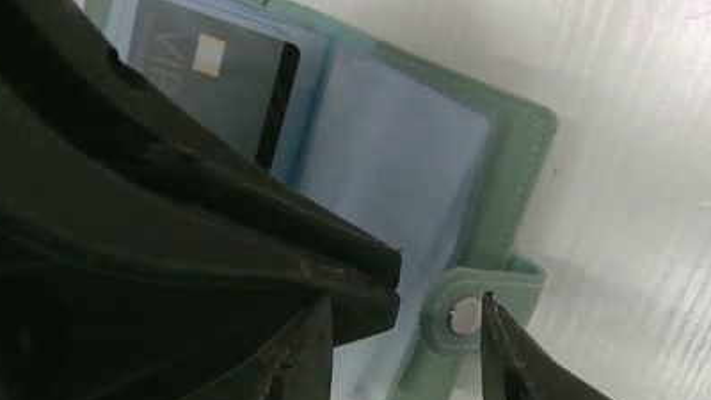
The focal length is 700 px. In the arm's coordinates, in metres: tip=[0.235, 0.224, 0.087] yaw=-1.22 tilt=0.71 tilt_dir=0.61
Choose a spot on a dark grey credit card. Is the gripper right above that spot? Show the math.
Dark grey credit card: pixel (228, 73)
Spot straight below the gripper: (427, 294)
Gap right in the image ≈ -0.069 m
Gap up in the image ≈ 0.054 m
Image right, in the arm's axes = (cos(yaw), sin(yaw)) = (cos(-1.22), sin(-1.22)) = (0.344, -0.939)
Image up, in the arm's axes = (-sin(yaw), cos(yaw)) = (0.939, 0.344)
Move = gap right × image right + gap up × image up = -0.069 × (0.344, -0.939) + 0.054 × (0.939, 0.344) = (0.027, 0.083) m
New position = tip + move = (0.235, 0.224) + (0.027, 0.083) = (0.262, 0.307) m
Distance to move = √(0.027² + 0.083²) = 0.087 m
Lined up (within 0.02 m)? 0.087 ≥ 0.02, so no
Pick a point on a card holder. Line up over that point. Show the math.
Card holder: pixel (493, 132)
Spot straight below the gripper: (427, 294)
Gap right in the image ≈ 0.012 m
Gap up in the image ≈ 0.037 m
Image right, in the arm's axes = (cos(yaw), sin(yaw)) = (cos(-1.22), sin(-1.22)) = (0.344, -0.939)
Image up, in the arm's axes = (-sin(yaw), cos(yaw)) = (0.939, 0.344)
Move = gap right × image right + gap up × image up = 0.012 × (0.344, -0.939) + 0.037 × (0.939, 0.344) = (0.039, 0.001) m
New position = tip + move = (0.235, 0.224) + (0.039, 0.001) = (0.274, 0.225) m
Distance to move = √(0.039² + 0.001²) = 0.039 m
Lined up to begin with (within 0.02 m)? 0.039 ≥ 0.02, so no
